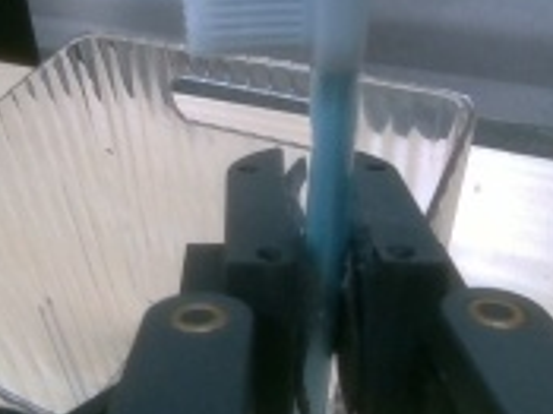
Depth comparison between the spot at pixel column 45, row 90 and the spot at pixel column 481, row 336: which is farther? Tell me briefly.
The spot at pixel column 45, row 90, by depth.
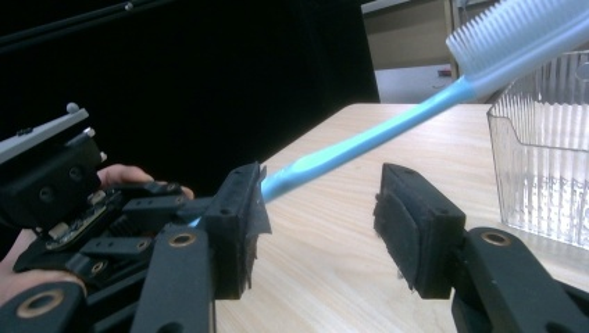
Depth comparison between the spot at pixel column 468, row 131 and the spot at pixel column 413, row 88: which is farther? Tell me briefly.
The spot at pixel column 413, row 88, by depth.
